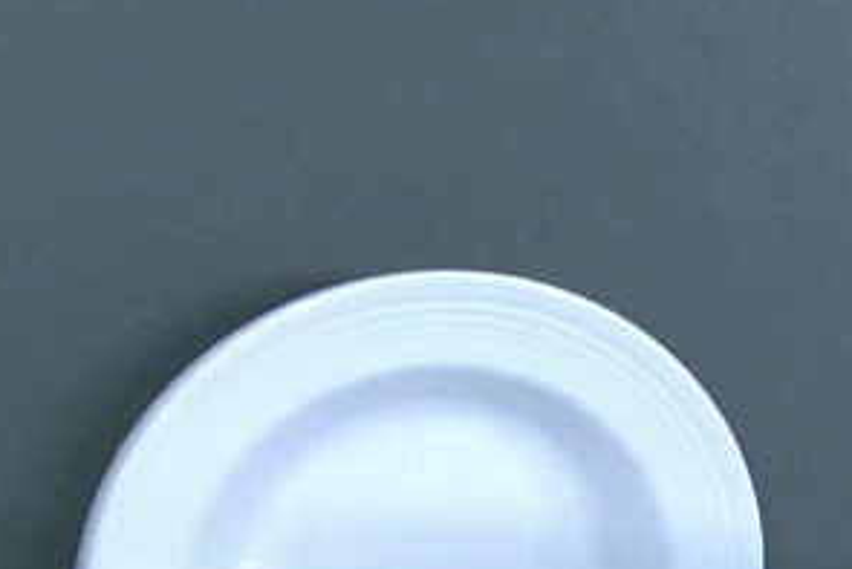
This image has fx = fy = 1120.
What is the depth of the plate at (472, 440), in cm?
36.4
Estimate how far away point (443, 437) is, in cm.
37.1
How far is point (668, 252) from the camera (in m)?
0.38
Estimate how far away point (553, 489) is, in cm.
38.1
